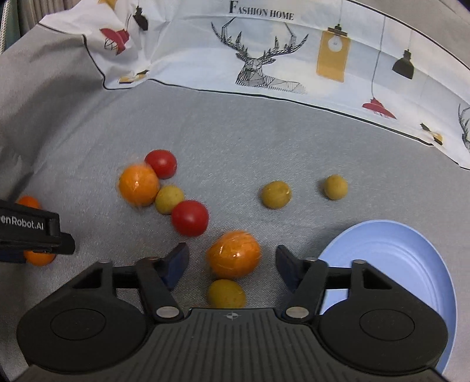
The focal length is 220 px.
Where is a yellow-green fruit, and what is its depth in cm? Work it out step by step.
Location: (226, 293)
Endpoints: (207, 293), (245, 293)
Apparent span = 245 - 207 = 38 px
Actual span ≈ 2.7 cm
Depth = focal length · actual span / apparent span = 220 · 2.7 / 38 = 15.6 cm
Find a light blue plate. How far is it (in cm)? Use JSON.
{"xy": [405, 259], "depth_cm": 16.9}
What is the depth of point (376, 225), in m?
0.174
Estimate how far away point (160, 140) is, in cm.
25.3
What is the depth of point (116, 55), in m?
0.312
